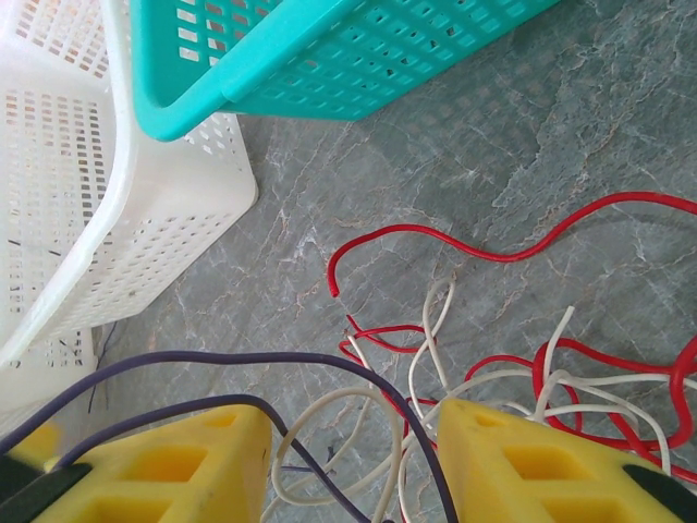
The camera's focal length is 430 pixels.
Operator: If you had to point to where the teal basket @ [197, 37] isn't, would you point left or right of centre?
A. left B. right
Robot: B.
Operator: Moving sideways, through which edge could the teal basket @ [197, 37] leave the frame after the shorter trip: left or right?
A. right B. left
Robot: B.
Operator: Pushing the white basket @ [110, 209] rightward: does that bring it nearer the image centre?
A. no B. yes
Robot: B.
